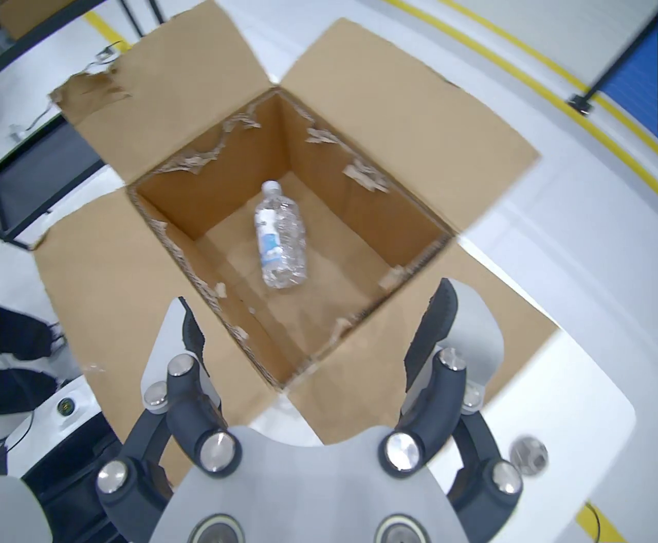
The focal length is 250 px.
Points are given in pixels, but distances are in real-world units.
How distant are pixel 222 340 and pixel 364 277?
0.247m

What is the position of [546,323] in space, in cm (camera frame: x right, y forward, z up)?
(20.2, 21.2, -4.7)

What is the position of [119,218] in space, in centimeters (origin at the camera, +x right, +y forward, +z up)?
(-22.4, 27.1, 5.9)

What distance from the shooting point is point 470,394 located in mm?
75

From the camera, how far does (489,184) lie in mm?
248

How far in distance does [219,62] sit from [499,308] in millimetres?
413

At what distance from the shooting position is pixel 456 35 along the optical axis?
56.91 inches

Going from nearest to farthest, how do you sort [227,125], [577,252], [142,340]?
1. [142,340]
2. [227,125]
3. [577,252]

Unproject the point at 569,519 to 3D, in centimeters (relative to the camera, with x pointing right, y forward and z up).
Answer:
(35.6, 30.1, -34.9)

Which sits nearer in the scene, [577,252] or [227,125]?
[227,125]

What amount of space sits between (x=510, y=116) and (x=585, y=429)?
1.586 metres

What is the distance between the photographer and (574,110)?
128.5 cm

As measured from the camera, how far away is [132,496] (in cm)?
6.2

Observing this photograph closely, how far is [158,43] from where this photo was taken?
268 mm

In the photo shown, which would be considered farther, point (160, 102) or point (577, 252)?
point (577, 252)

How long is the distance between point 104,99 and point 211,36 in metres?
0.146

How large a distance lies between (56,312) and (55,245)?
3.15 inches

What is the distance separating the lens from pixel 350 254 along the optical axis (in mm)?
423

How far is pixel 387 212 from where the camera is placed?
1.040ft

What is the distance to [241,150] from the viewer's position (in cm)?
36.3

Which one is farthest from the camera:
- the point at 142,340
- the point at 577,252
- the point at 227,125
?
the point at 577,252

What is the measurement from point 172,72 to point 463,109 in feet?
1.092

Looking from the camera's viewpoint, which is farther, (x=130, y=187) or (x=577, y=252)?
(x=577, y=252)
